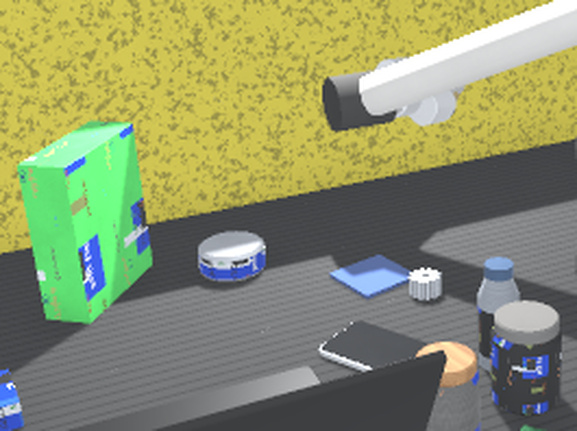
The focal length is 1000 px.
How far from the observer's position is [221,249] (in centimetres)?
129.2

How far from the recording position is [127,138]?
4.137 ft

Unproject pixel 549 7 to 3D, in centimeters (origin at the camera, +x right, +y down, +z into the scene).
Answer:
(29.7, -23.7, 110.1)

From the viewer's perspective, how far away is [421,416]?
748 millimetres

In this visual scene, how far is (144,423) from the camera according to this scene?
0.999 m

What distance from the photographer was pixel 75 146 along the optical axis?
1200mm

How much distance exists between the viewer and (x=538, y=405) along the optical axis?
0.952m

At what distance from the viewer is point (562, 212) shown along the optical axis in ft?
4.565

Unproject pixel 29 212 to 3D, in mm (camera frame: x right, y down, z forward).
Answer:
(-291, -5, 1179)

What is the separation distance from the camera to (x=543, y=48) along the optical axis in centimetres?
111.6

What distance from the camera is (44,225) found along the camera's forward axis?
1179 mm
